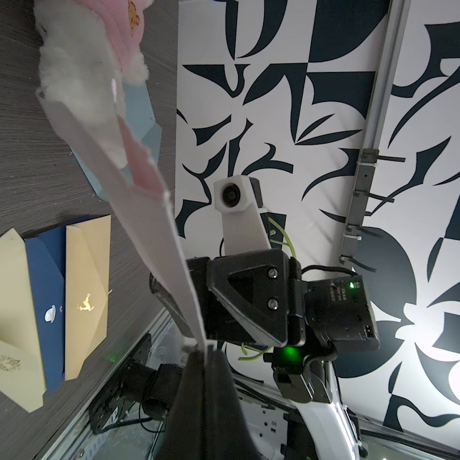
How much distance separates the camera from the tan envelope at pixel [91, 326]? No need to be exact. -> Around 39 centimetres.
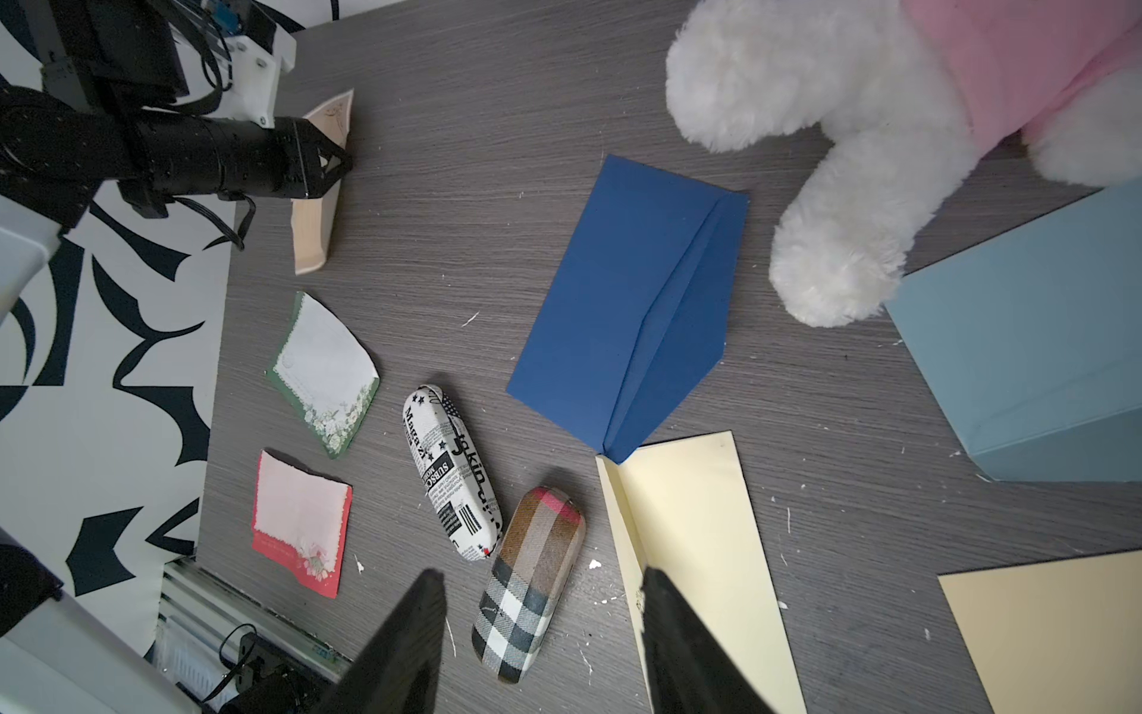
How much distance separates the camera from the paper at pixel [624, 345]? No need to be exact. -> Around 34 centimetres.
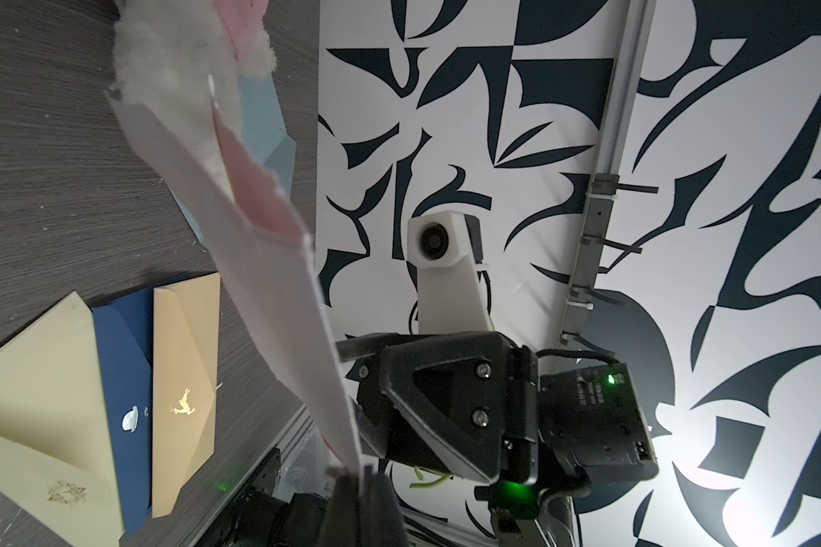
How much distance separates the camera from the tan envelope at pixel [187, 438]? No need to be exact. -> Around 38 centimetres.
